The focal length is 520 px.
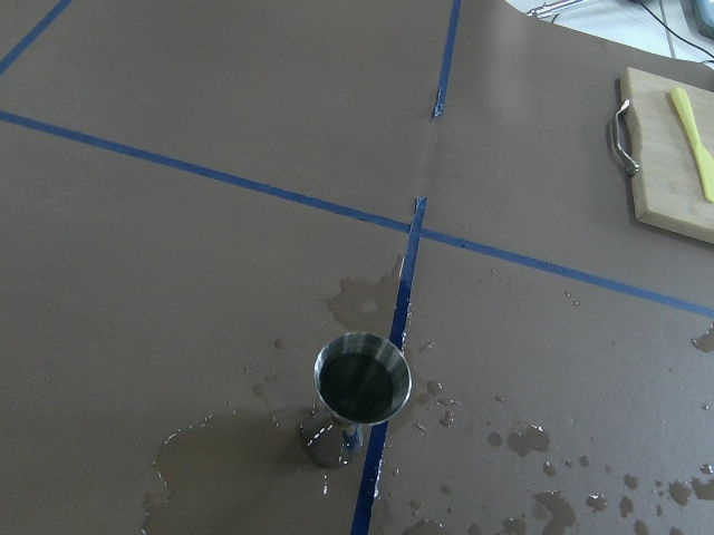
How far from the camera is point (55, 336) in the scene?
1.152 feet

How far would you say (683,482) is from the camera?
373 millimetres

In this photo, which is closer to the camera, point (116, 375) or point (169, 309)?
point (116, 375)

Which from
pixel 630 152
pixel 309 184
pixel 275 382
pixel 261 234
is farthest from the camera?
pixel 630 152

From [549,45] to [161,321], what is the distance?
0.569m

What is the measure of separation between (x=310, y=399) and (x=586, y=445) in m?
0.202

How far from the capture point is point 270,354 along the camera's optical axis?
0.370 m

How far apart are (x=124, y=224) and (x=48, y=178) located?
3.03 inches

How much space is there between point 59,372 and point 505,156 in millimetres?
433

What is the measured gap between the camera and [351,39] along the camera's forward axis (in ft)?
1.913

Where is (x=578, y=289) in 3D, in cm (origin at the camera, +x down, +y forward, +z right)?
(1.6, 45.1, 19.2)

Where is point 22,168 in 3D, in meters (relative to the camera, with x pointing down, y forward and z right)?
(-0.082, 0.417, -0.270)

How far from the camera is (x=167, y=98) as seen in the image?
48.6 centimetres

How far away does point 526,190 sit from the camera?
1.654 ft

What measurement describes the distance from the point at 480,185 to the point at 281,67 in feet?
0.781

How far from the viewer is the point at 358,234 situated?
44.1cm

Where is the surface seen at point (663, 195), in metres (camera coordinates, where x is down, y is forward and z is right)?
(-0.074, 0.510, 0.301)

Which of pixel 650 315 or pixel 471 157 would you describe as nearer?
pixel 650 315

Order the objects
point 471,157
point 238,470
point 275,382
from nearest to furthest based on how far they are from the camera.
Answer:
1. point 238,470
2. point 275,382
3. point 471,157

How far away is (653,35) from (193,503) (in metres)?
1.032

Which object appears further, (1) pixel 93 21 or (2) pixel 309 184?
(1) pixel 93 21

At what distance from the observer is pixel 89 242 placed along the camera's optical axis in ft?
1.288

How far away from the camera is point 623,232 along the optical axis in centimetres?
49.7
